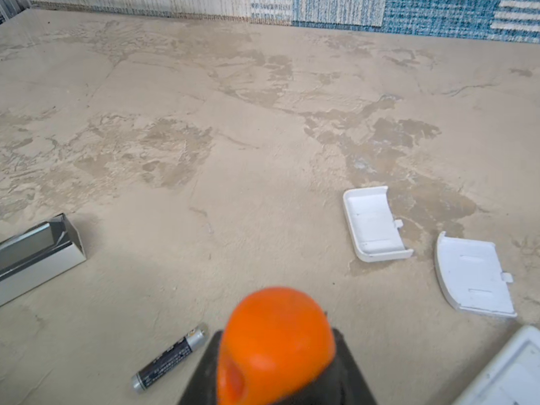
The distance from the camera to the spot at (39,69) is 0.417 metres.
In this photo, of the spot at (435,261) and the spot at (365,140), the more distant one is the spot at (365,140).
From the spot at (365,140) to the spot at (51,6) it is 0.582 metres.
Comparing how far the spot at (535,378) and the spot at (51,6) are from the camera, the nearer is the spot at (535,378).
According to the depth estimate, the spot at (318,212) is 0.264 metres from the camera.
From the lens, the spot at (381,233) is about 0.247 metres away.
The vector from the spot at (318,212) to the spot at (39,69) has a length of 0.400 metres.
